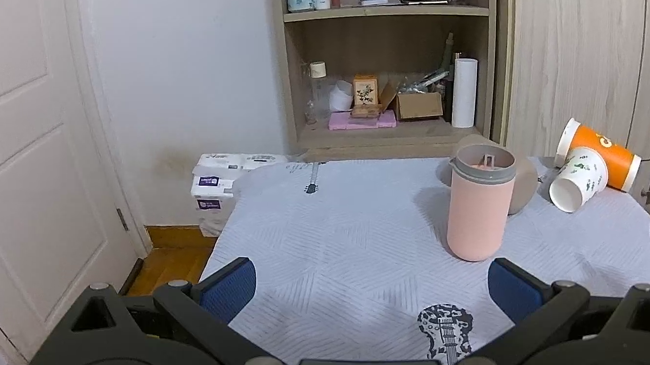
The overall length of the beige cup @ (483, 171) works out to 0.12 meters.
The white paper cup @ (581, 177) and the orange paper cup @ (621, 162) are 0.11 meters apart.
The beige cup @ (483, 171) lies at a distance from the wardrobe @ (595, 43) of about 0.64 meters.
